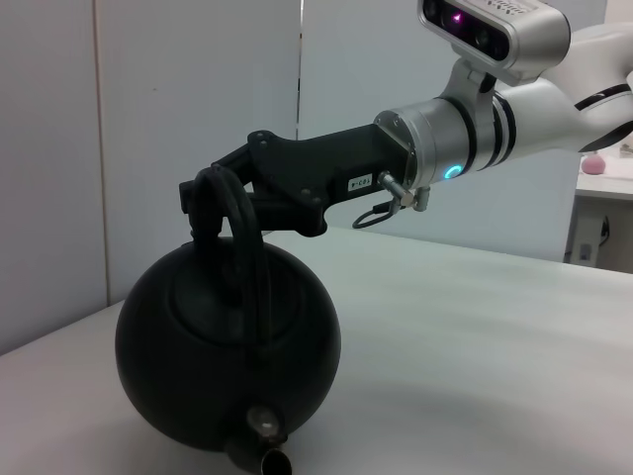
- camera range to point (523,126) (mm): 415
- est. distance the teapot near (228,346) to point (523,126) (mm): 253
- point (41,46) depth value (mm): 481
- the teapot near (228,346) depth estimate (mm): 310
- camera-to-handle near (249,257) distance (mm): 300
- point (146,332) camera depth (mm): 318
- point (101,47) depth value (mm): 538
- distance between point (41,46) and the handle near (249,257) (mm): 304
